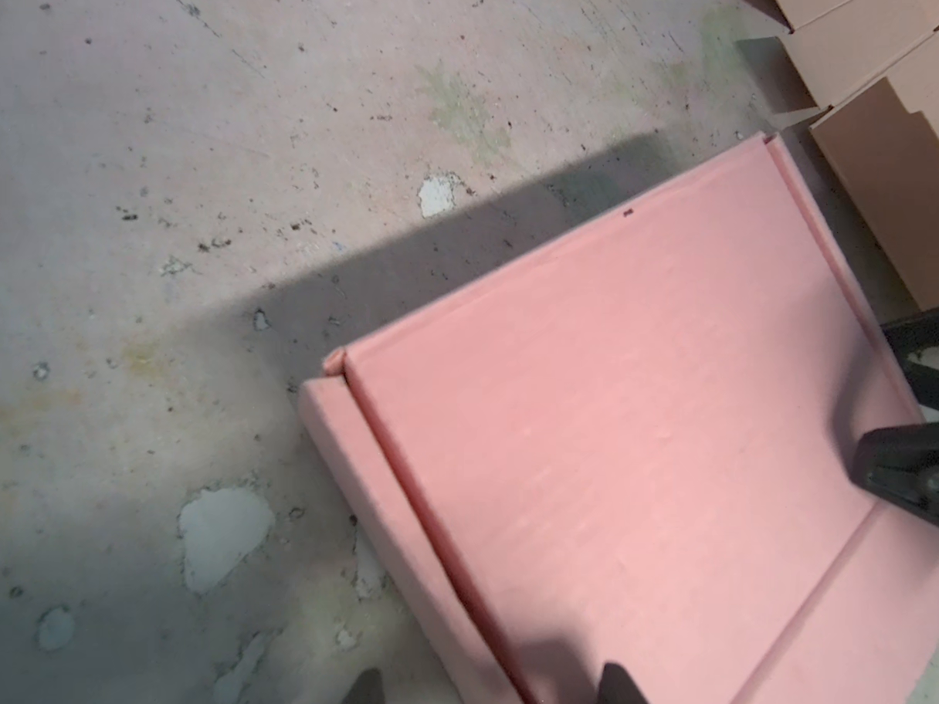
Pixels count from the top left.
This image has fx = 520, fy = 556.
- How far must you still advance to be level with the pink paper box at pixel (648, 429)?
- 3.8 cm.
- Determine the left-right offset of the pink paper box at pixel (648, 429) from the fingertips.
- Right by 3.7 cm.
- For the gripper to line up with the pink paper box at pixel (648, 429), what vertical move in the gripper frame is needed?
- Up by 2.8 cm.
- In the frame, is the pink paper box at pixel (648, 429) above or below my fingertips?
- Above.
